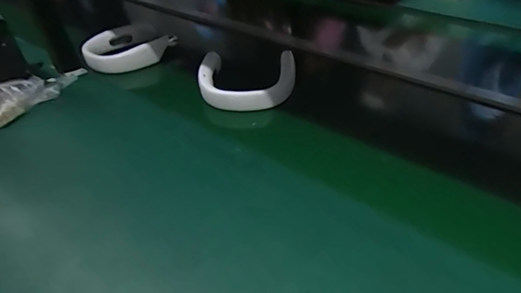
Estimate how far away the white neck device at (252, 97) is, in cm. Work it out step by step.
Edge pixels: (197, 82), (295, 80)
Actual size ≈ 20.8 cm
Apparent size = √((295 − 197)² + (82 − 80)²) = 98 px
Focal length ≈ 370 px
Depth = focal length × actual size / apparent size = 370 × 20.8 / 98 = 78.5 cm
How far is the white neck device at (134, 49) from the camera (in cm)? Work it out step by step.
Edge pixels: (84, 61), (176, 37)
Actual size ≈ 23.4 cm
Apparent size = √((176 − 84)² + (61 − 37)²) = 95 px
Depth = focal length × actual size / apparent size = 370 × 23.4 / 95 = 91.1 cm
